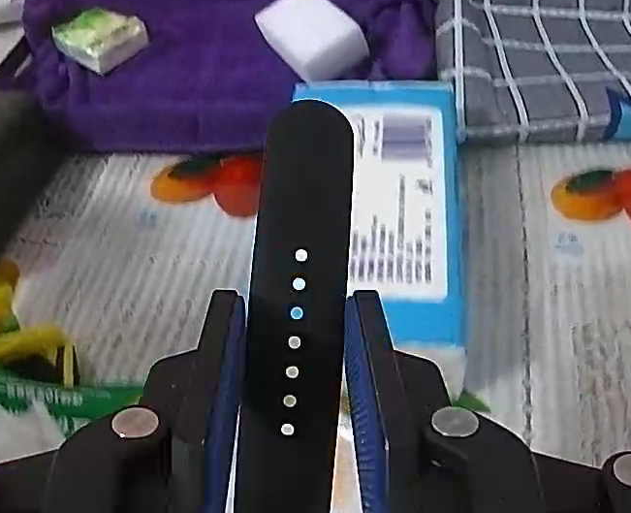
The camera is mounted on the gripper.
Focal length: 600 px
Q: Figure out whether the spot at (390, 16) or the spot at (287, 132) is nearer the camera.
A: The spot at (287, 132).
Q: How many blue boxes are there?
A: There is one blue box.
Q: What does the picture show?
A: A gripper holds a black strap with a row of holes above a surface with printed fruit, with a blue and white box, a purple cloth, a white block and a grey checked cloth behind it.
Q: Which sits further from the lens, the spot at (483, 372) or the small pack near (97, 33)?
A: The small pack near (97, 33).
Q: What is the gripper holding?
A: A black strap with holes
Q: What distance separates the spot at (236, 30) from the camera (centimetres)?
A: 46.6 cm.
